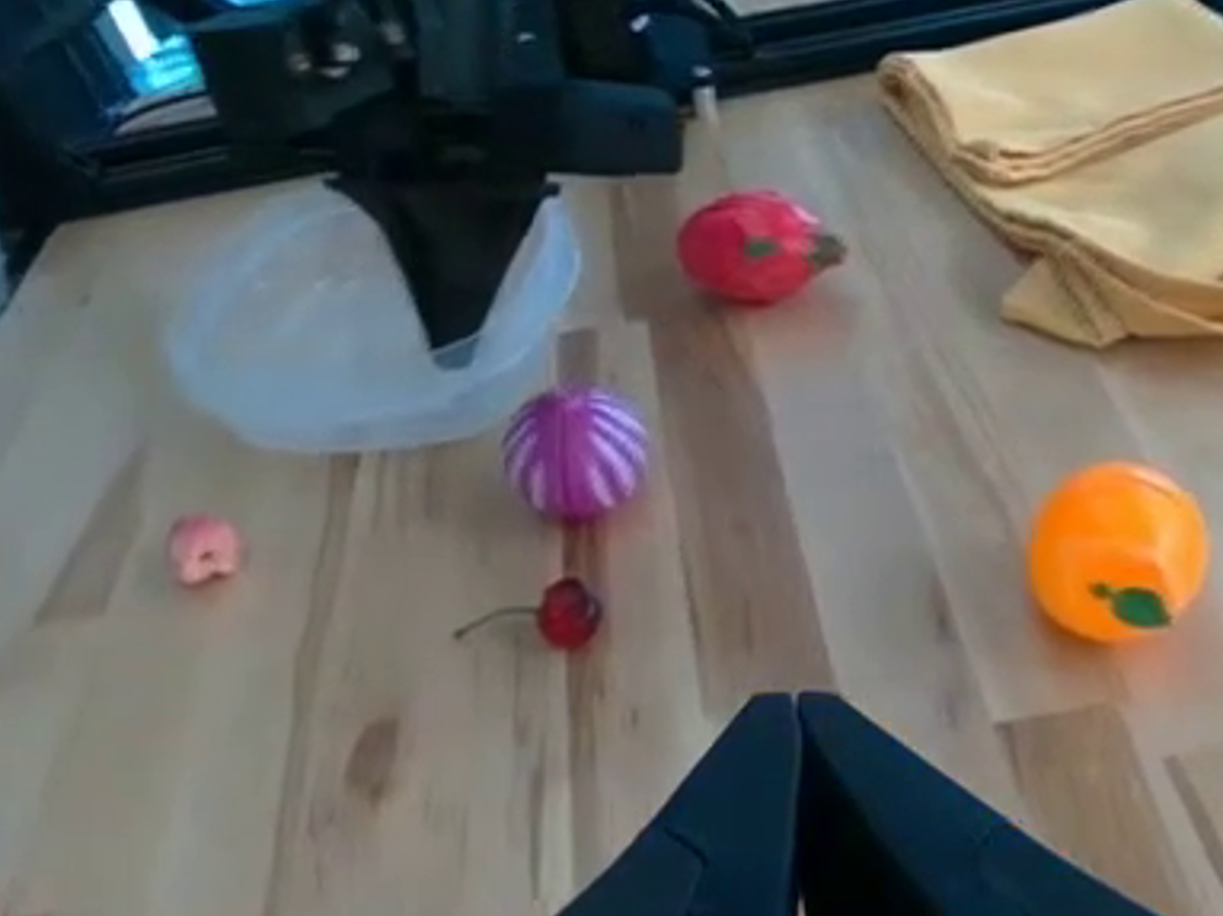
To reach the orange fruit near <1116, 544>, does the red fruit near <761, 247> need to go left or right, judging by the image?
right

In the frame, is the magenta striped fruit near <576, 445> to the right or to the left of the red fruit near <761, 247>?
left

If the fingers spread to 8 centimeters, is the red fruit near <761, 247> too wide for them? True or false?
False

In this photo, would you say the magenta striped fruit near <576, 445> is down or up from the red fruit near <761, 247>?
down

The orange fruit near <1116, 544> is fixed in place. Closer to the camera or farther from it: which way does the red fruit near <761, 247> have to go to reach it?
closer

